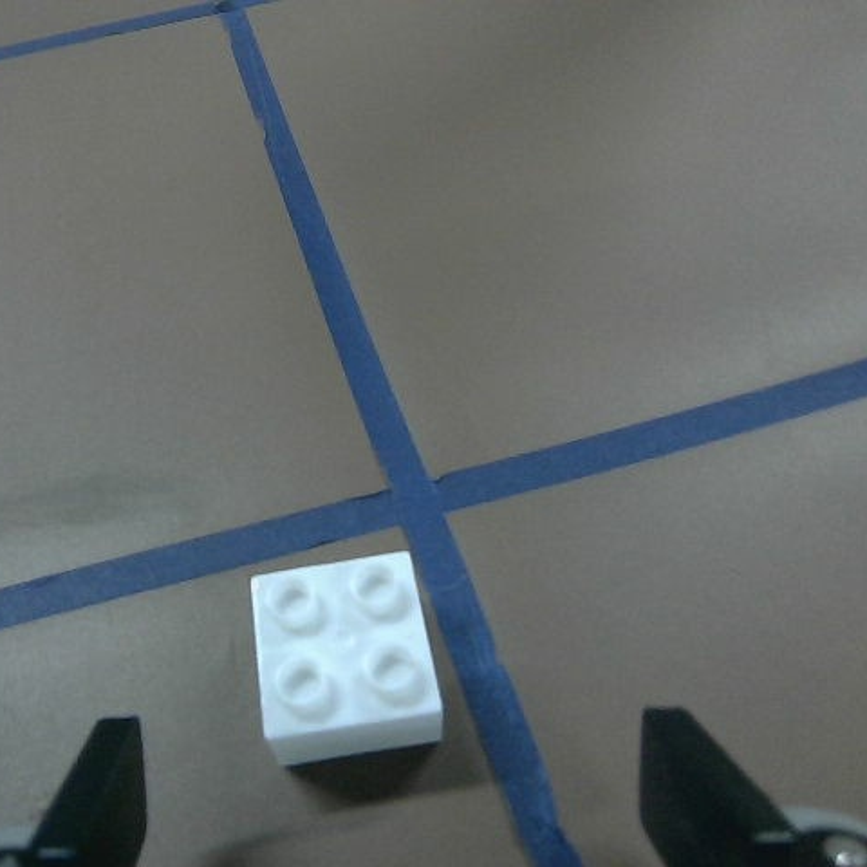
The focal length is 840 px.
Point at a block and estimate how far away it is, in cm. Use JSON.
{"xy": [347, 685], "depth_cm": 14.9}
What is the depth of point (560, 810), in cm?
15.2
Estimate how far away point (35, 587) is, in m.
0.190
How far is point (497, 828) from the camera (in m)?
0.152
